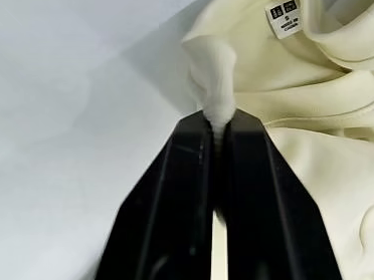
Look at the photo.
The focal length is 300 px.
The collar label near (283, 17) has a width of 14 mm.
